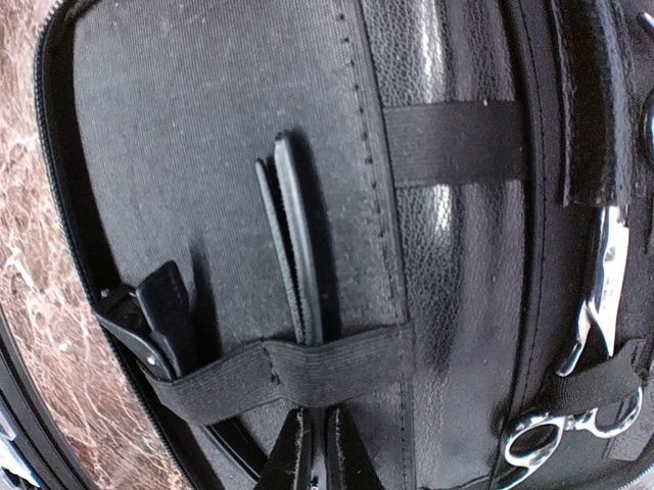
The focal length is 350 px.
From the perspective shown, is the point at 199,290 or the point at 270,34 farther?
the point at 199,290

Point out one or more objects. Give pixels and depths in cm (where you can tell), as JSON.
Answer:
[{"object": "silver ring-handled scissors", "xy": [598, 296]}, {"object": "open flat black fabric case", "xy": [185, 123], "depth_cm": 7.1}, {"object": "black elastic strap", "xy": [277, 373], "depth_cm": 8.7}]

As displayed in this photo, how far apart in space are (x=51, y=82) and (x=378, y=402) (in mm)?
126

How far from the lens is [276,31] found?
2.48 inches

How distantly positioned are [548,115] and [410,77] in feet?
0.108

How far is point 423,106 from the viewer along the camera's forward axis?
0.066m

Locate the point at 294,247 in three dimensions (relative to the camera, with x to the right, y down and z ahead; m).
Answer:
(-0.005, 0.000, 0.073)

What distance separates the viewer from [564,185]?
2.64 inches

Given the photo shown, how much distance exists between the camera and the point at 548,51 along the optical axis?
5.8cm

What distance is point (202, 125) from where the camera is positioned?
0.071 meters

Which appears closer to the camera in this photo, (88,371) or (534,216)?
(534,216)

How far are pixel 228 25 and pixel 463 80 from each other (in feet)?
0.168

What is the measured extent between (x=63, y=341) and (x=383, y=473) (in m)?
0.126

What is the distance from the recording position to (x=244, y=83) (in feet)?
0.220

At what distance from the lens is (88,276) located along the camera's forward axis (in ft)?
0.282

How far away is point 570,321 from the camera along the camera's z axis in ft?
0.258

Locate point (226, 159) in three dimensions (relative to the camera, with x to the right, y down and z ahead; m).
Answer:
(-0.020, -0.019, 0.072)

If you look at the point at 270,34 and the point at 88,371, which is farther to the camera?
the point at 88,371
